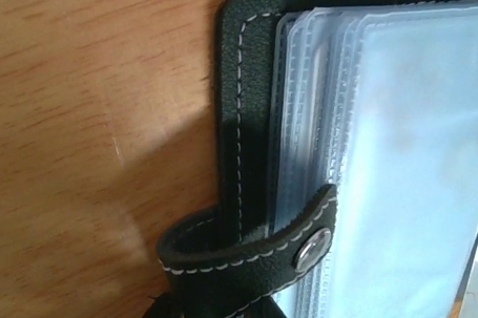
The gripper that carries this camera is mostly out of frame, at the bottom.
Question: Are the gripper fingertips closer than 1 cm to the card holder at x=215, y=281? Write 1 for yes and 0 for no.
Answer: 0

